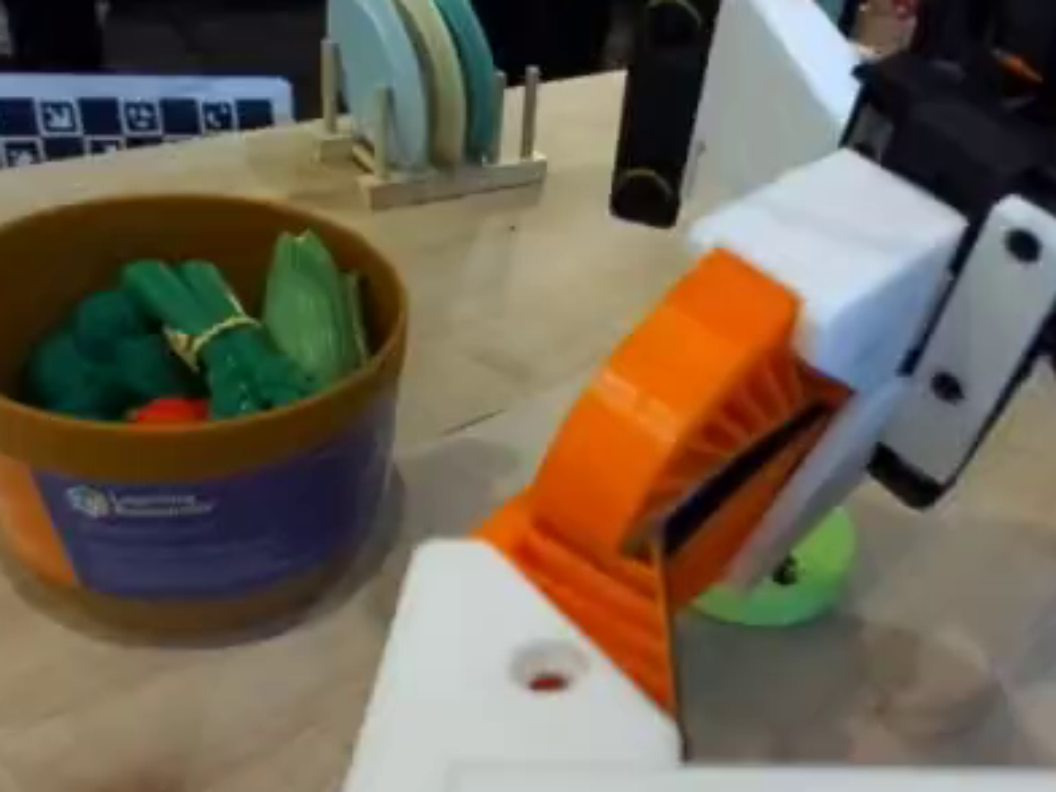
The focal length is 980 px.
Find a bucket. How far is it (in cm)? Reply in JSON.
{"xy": [187, 529], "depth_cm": 28.3}
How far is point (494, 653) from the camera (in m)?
0.114
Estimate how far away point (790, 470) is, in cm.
21.2
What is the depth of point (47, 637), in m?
0.316
